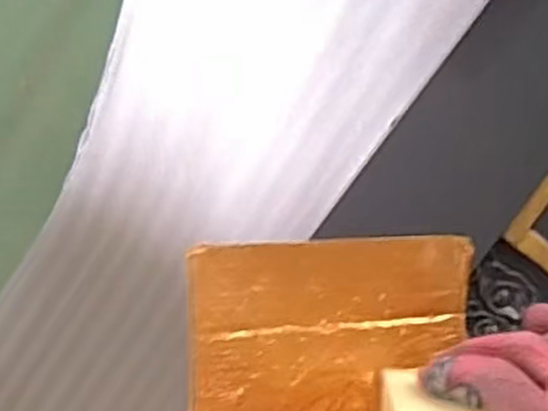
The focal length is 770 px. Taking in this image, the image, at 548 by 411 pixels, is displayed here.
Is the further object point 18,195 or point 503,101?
point 18,195

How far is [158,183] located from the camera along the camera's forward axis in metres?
1.064

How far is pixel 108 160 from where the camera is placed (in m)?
1.077

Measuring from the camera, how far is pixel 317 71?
88.4 centimetres

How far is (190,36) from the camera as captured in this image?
3.031 ft

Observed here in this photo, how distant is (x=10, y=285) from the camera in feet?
3.849

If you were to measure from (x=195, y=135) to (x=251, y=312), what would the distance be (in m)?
0.681

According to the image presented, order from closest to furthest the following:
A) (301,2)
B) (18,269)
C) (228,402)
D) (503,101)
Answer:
1. (228,402)
2. (503,101)
3. (301,2)
4. (18,269)

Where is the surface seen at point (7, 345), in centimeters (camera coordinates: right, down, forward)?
(-41.3, 21.6, 116.6)

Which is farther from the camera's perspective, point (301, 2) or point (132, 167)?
point (132, 167)

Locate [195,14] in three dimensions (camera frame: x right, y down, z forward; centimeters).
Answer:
(-9.0, -21.7, 90.3)

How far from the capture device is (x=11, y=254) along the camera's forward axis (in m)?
1.198

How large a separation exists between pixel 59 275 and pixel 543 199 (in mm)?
821

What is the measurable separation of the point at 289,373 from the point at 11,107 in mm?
963

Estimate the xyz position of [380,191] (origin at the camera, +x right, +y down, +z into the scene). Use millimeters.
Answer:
(78, -9, 569)

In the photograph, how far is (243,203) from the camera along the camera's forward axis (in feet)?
3.422

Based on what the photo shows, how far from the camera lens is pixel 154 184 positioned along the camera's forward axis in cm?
106.7

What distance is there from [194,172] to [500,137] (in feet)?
1.758

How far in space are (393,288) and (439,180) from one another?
0.227 metres

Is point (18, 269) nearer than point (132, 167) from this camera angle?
No

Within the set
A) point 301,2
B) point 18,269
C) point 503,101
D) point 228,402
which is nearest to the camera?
point 228,402

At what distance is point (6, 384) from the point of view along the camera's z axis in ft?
3.821

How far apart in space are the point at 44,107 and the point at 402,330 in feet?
3.145
